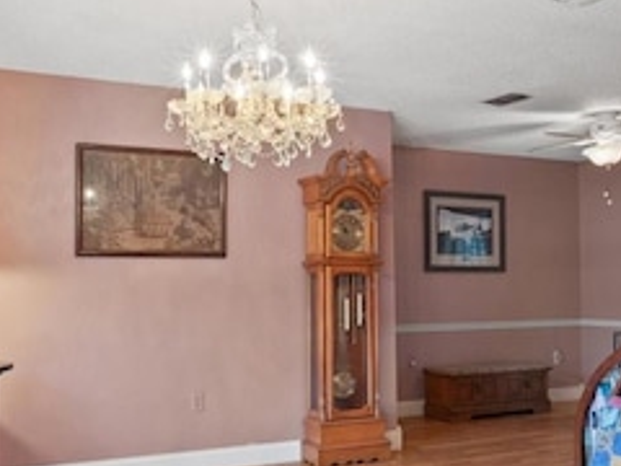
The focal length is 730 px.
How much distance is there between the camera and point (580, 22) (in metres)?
3.84

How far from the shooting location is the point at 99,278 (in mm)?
4588

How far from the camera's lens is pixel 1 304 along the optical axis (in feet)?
14.1

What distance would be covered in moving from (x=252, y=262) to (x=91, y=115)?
4.73 ft

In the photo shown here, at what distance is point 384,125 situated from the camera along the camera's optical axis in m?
5.68

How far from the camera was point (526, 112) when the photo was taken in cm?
582

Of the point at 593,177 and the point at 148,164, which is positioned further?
the point at 593,177

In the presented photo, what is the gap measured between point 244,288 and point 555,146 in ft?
12.1

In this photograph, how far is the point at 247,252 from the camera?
16.6 ft

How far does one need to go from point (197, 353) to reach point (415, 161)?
10.8 feet

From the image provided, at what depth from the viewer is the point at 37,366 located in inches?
172

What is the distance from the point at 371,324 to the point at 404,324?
1850 millimetres

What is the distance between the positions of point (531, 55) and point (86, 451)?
358 cm

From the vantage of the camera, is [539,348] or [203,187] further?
[539,348]

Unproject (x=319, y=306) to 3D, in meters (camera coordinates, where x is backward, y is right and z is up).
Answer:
(-5.13, 0.05, -0.53)

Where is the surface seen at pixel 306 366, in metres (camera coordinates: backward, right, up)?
(-5.20, -0.04, -0.96)

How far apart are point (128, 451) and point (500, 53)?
3309 millimetres

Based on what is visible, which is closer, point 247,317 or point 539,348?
point 247,317

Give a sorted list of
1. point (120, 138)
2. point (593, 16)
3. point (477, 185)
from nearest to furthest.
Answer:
point (593, 16) < point (120, 138) < point (477, 185)

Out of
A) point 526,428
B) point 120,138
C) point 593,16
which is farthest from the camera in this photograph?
point 526,428

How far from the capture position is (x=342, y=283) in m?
5.17

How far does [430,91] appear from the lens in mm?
5180

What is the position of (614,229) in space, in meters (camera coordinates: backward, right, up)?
(-7.82, 3.11, 0.01)
